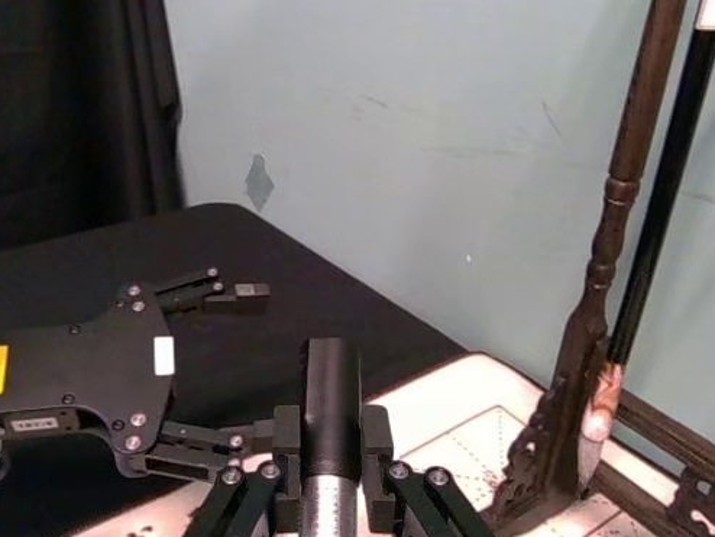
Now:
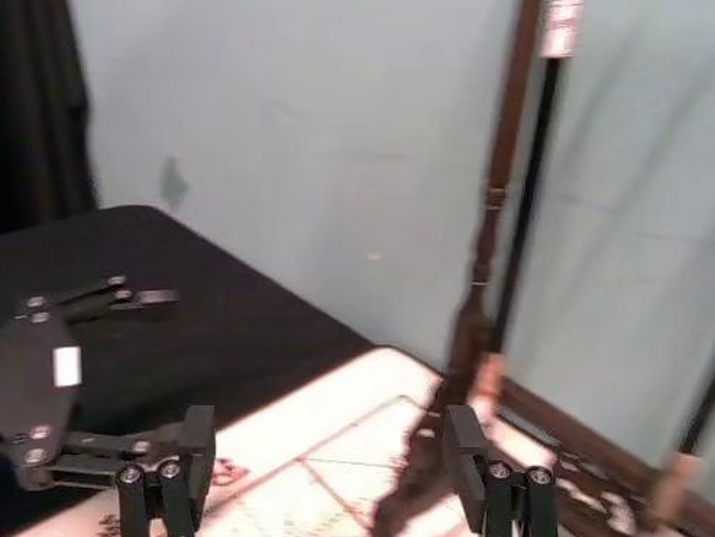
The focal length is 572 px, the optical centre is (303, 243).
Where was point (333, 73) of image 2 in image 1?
[430, 66]
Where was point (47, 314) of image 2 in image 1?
[143, 304]
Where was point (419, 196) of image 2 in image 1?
[521, 195]
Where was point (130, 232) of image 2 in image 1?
[217, 228]
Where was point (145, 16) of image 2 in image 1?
[236, 15]
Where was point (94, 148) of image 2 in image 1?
[182, 147]
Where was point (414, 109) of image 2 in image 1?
[519, 103]
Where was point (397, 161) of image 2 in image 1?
[498, 158]
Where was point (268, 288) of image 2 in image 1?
[354, 289]
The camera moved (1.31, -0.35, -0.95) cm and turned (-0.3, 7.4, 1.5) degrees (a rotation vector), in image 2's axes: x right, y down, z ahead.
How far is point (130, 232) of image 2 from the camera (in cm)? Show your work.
In image 1: (217, 228)
Lens distortion: small
Corrected for the turn = (217, 228) rotated by (0.3, -7.4, -1.5) degrees = (139, 228)
Shift in x = 139 - 130 = 9 px, too small to triangulate
Estimated depth: about 65.0 cm
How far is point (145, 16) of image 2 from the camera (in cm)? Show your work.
In image 1: (236, 15)
Lens distortion: small
Corrected for the turn = (236, 15) rotated by (0.3, -7.4, -1.5) degrees = (153, 9)
Shift in x = 153 - 145 = 8 px, too small to triangulate
Estimated depth: about 66.5 cm
